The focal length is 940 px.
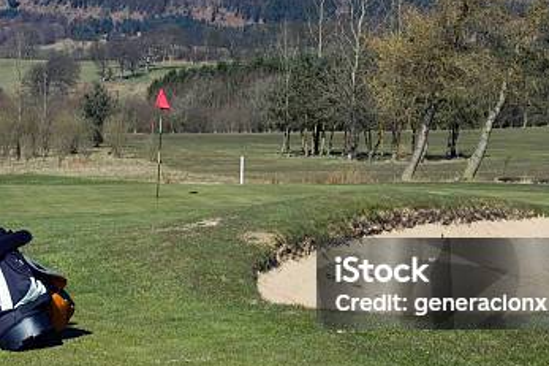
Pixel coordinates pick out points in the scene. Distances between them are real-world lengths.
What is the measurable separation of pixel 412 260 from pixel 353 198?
574cm

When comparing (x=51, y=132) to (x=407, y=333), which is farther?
(x=51, y=132)

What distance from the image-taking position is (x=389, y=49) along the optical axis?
44.4 metres

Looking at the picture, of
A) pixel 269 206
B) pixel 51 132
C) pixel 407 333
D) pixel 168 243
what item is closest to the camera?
pixel 407 333

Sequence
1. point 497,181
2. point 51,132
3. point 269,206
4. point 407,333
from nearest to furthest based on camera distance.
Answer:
point 407,333 < point 269,206 < point 497,181 < point 51,132

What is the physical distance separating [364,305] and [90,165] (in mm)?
51671

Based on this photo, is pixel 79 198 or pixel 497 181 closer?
pixel 79 198

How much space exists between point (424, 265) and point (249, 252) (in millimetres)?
3032

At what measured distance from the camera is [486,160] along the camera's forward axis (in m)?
70.8

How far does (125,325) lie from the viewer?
1064 centimetres

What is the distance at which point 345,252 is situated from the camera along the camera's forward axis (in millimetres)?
18864

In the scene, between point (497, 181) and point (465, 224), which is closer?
point (465, 224)

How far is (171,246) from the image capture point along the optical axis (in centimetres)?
1537

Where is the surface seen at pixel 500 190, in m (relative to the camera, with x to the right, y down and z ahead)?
(7.36, 0.26, 31.16)

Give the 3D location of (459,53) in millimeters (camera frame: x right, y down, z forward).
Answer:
(8556, -6008, 44139)

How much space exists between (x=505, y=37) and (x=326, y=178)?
10.5 metres

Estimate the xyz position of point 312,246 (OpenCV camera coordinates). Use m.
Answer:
(0.75, 1.25, 18.74)

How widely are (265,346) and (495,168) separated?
177 feet

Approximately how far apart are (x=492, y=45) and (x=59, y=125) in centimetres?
4019

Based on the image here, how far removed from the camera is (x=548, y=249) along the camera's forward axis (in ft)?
66.6

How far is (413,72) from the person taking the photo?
44767 mm

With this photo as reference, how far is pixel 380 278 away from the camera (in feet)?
48.5

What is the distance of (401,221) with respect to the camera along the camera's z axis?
22188mm
